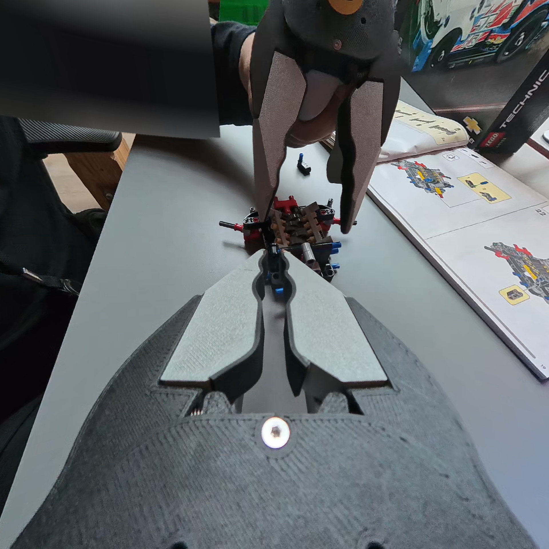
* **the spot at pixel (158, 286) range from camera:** 0.20 m.
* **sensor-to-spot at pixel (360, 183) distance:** 0.16 m.
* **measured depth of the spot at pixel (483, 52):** 0.31 m.
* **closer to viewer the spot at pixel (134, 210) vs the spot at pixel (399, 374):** The spot at pixel (399, 374).
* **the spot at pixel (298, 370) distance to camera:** 0.07 m.
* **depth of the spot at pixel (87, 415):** 0.14 m.
